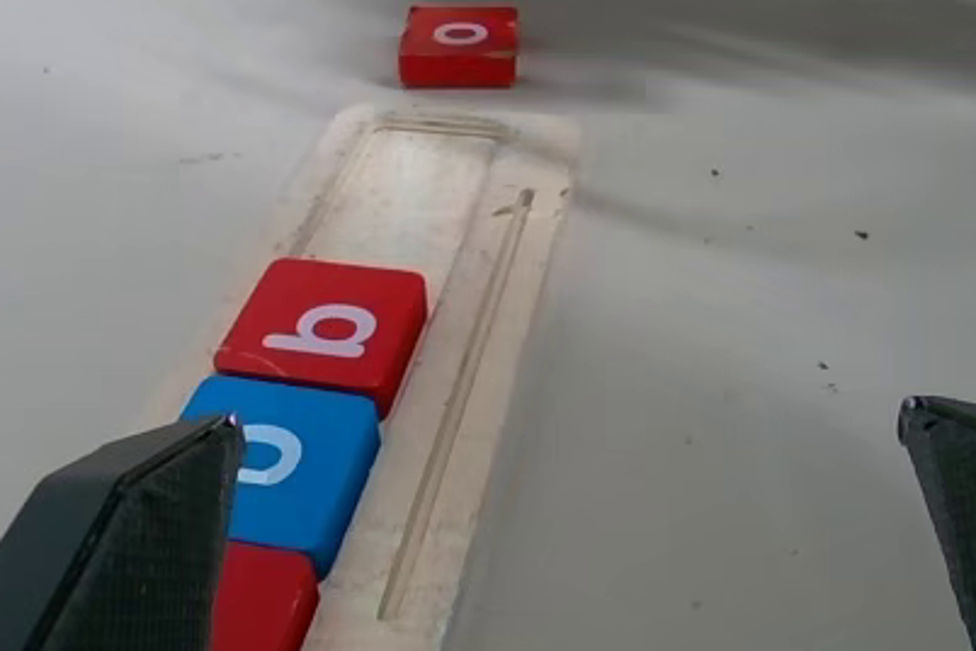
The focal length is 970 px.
**Question:** At a 0.014 m opening, is the red block at (336, 326) too wide for the gripper fingers?
(a) Yes
(b) No
**Answer:** a

**Question:** right or left: to end up in the horizontal centre of the frame, which way does the red block at (336, 326) move?
(a) right
(b) left
**Answer:** a

**Question:** Image question: is the red block at (336, 326) up or down from the blue block at (314, 440)?
(a) up
(b) down
**Answer:** a

**Question:** which direction does the blue block at (314, 440) have to move sideways to be centered in the pic?
(a) right
(b) left
**Answer:** a

